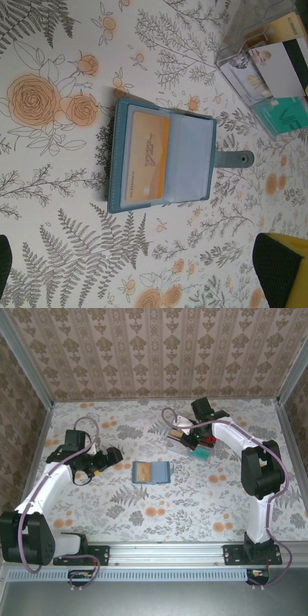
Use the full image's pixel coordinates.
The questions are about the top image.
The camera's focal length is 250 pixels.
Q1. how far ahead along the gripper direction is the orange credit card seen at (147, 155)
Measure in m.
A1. 0.153m

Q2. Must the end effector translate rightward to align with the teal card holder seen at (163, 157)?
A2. yep

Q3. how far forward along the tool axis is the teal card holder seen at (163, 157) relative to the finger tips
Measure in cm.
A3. 16.5cm

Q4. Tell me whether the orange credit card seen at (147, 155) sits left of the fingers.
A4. nope

